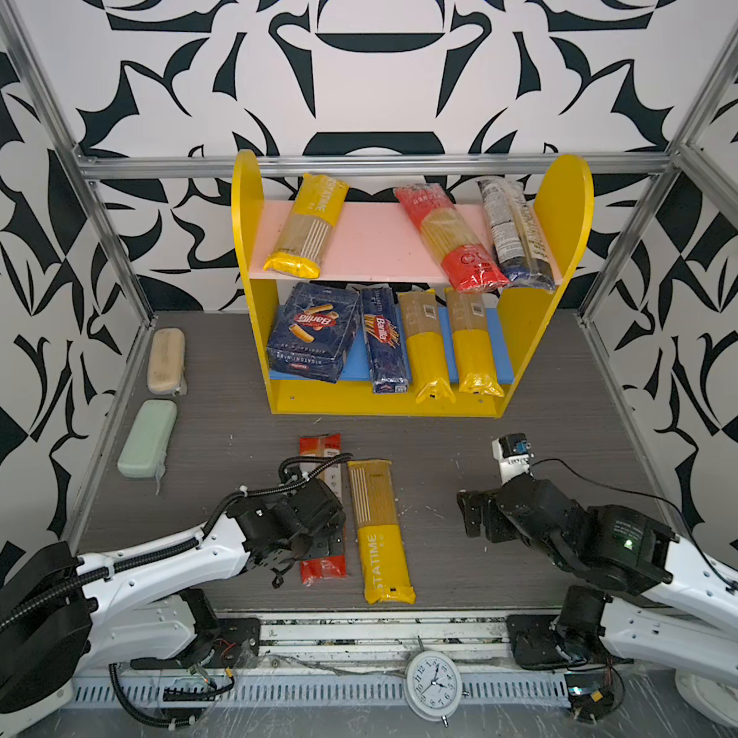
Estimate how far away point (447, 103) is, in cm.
87.7
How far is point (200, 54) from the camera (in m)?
0.81
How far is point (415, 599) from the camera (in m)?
0.78
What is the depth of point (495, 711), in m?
0.69
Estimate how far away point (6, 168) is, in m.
0.77
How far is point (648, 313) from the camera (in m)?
1.03
